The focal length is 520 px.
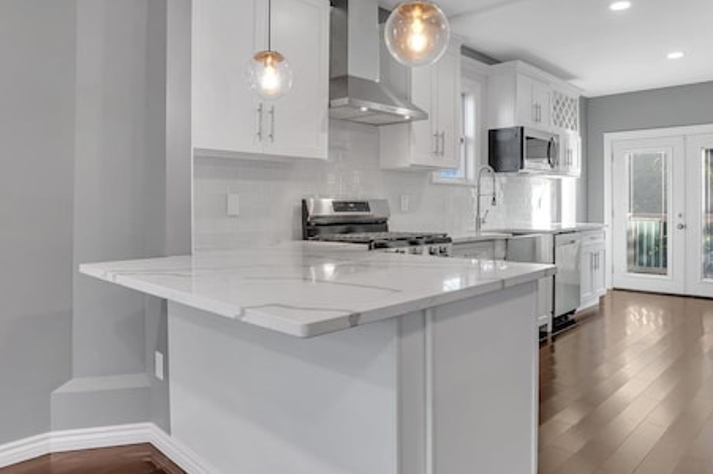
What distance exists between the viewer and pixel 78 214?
8.41 feet

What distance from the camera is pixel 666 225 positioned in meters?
6.29

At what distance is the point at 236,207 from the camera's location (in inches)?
124

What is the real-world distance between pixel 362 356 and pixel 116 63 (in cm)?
202

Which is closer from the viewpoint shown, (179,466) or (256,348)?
(256,348)

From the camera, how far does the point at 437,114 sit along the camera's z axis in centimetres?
405

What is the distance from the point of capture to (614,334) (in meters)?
4.37

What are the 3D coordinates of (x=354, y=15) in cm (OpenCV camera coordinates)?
(-1, -144, 328)

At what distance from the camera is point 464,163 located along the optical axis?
16.0ft

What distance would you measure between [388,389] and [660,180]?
6.29m

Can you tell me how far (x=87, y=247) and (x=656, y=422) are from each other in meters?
2.95

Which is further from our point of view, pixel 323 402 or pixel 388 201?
pixel 388 201

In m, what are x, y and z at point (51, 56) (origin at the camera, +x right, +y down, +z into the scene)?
(-1.41, -0.84, 2.46)

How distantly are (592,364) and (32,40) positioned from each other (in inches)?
148

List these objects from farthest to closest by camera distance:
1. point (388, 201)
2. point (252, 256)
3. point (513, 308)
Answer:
point (388, 201)
point (252, 256)
point (513, 308)

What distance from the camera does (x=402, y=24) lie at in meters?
1.91

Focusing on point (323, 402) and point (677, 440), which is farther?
point (677, 440)

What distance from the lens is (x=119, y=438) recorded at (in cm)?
262

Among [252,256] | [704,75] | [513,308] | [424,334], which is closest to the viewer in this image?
[424,334]

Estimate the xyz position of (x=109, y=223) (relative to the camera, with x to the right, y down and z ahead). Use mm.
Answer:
(-1191, -72, 2606)

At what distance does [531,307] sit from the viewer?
1.86 metres

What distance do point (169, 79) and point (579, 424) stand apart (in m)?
2.61

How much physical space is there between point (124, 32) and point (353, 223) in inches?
72.1
